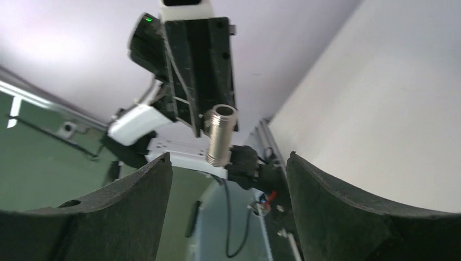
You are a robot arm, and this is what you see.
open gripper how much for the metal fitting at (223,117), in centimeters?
1.8 cm
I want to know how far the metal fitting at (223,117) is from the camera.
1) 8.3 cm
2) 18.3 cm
2
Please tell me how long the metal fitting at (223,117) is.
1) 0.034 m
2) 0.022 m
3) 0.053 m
3
